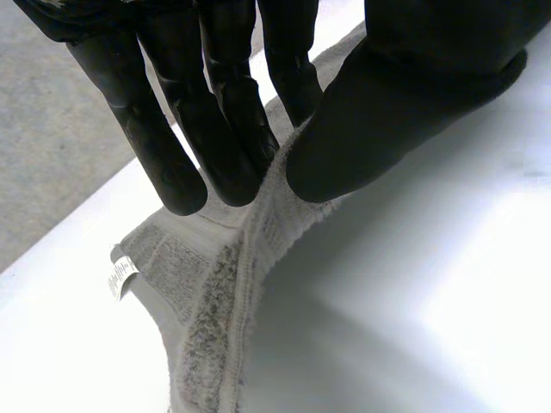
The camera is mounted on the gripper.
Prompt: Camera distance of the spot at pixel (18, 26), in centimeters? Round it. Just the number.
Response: 55

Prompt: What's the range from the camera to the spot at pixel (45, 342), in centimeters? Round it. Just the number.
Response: 43

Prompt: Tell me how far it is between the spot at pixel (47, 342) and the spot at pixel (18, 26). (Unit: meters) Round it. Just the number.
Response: 0.51

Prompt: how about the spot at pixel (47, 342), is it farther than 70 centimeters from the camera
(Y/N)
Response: N

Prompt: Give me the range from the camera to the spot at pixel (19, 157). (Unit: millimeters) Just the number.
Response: 594

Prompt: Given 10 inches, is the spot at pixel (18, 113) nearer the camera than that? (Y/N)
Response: N

